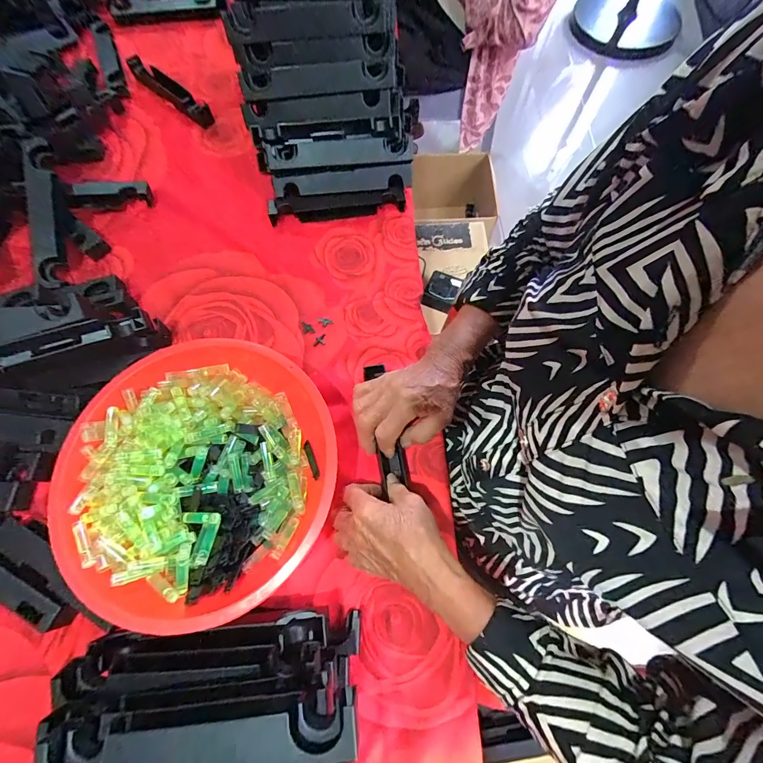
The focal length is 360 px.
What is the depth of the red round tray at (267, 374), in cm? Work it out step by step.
Edges: (191, 341), (191, 632)
Actual size ≈ 29.0 cm
Apparent size = 632 - 341 = 291 px
Distance = focal length · actual size / apparent size = 360 · 29.0 / 291 = 35.9 cm
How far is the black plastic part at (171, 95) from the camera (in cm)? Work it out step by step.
Edges: (126, 59), (214, 123)
Actual size ≈ 17.9 cm
Apparent size = √((214 - 126)² + (123 - 59)²) = 109 px
Distance = focal length · actual size / apparent size = 360 · 17.9 / 109 = 59.1 cm
